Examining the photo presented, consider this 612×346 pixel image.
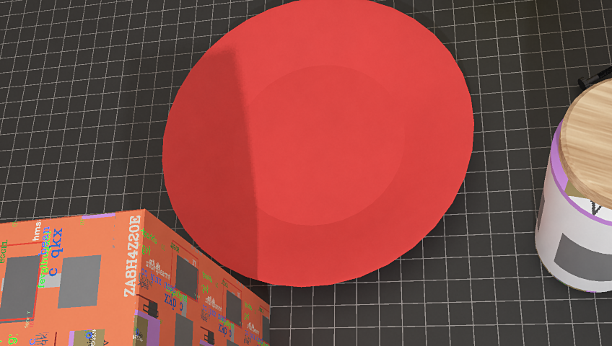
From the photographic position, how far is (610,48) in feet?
1.567

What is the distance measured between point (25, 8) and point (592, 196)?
0.489 m

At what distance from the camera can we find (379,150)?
483 millimetres

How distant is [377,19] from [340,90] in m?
0.055

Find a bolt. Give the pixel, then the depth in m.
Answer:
(592,79), 0.465 m

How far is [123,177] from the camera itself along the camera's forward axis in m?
0.524

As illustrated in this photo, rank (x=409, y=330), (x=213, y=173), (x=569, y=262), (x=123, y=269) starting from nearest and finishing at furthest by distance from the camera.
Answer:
(x=123, y=269) → (x=569, y=262) → (x=409, y=330) → (x=213, y=173)

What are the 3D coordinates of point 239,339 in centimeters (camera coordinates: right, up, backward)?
(-3.6, -9.0, -39.6)

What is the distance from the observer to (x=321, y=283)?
0.439m

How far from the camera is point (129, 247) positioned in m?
0.289

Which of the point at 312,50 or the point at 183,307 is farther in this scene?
the point at 312,50

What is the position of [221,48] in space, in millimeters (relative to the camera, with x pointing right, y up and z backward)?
(-60, 89, -522)

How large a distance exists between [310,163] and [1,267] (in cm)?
23.4

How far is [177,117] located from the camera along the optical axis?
50.9cm

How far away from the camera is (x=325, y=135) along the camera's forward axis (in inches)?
19.52

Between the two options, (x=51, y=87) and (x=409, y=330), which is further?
(x=51, y=87)

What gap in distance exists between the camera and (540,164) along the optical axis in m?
0.459

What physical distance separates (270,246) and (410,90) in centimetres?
13.9
